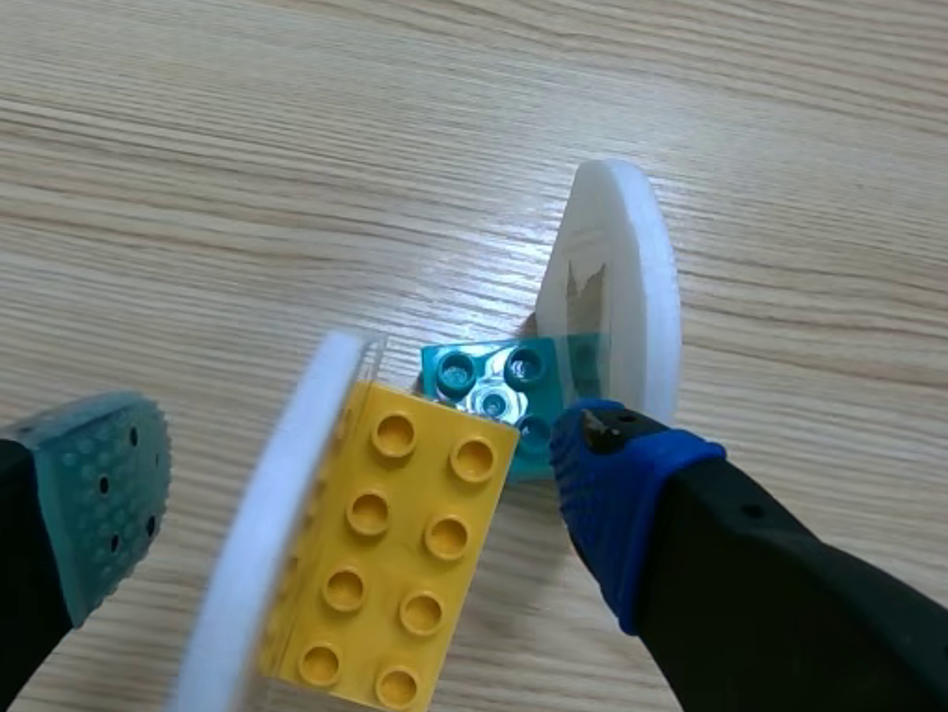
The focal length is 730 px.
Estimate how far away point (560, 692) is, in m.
0.186
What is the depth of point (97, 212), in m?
0.207
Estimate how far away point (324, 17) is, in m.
0.230
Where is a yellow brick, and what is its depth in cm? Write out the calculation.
Location: (419, 469)
Edge pixels: (338, 695), (436, 406)
Size in pixels = sqrt((436 - 338)**2 + (695 - 406)**2) = 305 px
Actual size ~ 5.9 cm
Depth = focal length * actual size / size in pixels = 730 * 5.9 / 305 = 14.1 cm
